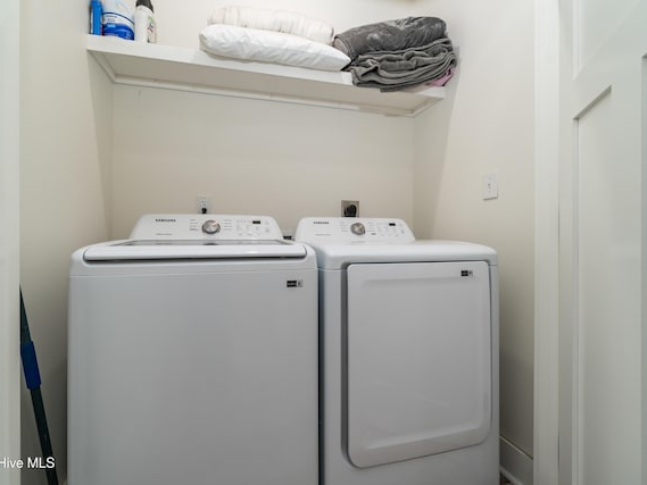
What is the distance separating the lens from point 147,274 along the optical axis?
2.67 feet

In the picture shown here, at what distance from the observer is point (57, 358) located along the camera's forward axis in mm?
1032

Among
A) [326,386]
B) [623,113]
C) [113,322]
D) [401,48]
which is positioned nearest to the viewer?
[623,113]

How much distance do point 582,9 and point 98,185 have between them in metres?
1.82

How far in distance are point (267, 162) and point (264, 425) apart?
1308mm

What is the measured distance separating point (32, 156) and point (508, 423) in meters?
1.92

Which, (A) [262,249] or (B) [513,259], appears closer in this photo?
(A) [262,249]

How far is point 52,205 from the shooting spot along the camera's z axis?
96 centimetres

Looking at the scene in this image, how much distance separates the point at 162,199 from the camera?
1592 mm

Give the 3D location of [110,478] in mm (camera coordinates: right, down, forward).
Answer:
(-559, 620, 791)

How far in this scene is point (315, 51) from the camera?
4.66 feet

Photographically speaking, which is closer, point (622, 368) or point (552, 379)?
point (622, 368)

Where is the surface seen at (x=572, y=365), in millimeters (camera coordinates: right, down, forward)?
(736, 364, 934)

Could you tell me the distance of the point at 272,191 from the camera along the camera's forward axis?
175 cm

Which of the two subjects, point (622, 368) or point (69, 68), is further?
point (69, 68)

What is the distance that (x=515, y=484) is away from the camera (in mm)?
1224

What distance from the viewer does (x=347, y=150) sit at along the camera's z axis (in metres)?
1.88

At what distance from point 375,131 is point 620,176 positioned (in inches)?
54.9

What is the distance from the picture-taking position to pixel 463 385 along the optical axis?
1075 mm

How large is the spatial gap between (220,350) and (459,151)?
1.42m

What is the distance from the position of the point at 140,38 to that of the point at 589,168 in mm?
1730

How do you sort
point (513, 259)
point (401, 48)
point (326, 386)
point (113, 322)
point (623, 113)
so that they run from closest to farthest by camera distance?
point (623, 113) → point (113, 322) → point (326, 386) → point (513, 259) → point (401, 48)

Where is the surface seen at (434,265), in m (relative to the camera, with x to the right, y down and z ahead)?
(0.37, 0.08, 1.04)
